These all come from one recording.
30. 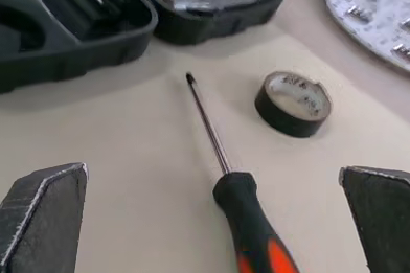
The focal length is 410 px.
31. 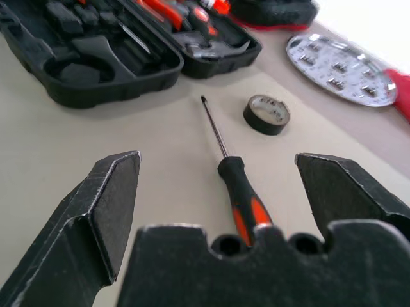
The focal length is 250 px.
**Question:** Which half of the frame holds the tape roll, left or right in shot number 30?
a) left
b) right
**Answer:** b) right

